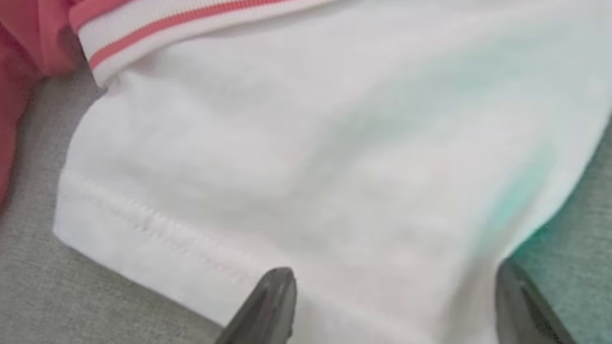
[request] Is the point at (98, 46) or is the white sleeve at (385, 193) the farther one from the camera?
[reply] The point at (98, 46).
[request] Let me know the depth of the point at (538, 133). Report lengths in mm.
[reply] 99 millimeters.
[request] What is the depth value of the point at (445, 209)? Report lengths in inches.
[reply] 3.9 inches.
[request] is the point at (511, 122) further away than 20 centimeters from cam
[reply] No.
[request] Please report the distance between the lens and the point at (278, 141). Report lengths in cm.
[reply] 12.4 centimeters.
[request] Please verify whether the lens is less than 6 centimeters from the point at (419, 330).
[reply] No.
